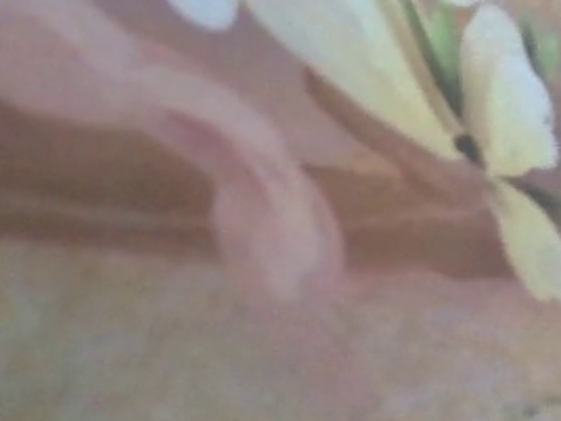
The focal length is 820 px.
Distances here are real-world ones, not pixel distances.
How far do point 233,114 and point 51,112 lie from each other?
1.7 cm

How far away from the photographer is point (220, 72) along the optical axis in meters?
0.073

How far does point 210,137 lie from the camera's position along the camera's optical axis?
0.069 m

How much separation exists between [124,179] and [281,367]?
0.019 m

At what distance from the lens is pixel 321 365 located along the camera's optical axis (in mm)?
68

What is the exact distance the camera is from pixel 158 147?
0.066 meters

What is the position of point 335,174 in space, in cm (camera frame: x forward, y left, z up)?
(7.6, -0.5, 0.3)

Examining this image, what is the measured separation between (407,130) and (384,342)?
24mm

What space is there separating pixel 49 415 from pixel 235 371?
15mm

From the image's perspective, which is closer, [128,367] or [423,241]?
[128,367]

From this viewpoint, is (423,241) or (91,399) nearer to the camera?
(91,399)

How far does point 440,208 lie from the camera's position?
0.084 metres

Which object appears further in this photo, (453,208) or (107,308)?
(453,208)

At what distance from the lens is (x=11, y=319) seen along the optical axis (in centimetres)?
5.4

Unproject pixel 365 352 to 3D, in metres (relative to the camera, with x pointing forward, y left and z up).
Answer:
(0.071, -0.007, -0.012)

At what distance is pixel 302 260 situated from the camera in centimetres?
7.0

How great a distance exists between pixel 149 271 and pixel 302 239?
0.60 inches

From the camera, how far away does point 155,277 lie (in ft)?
0.202

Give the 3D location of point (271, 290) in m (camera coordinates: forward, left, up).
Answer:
(0.067, 0.001, -0.007)

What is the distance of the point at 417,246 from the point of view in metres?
0.080

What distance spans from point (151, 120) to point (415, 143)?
0.100ft
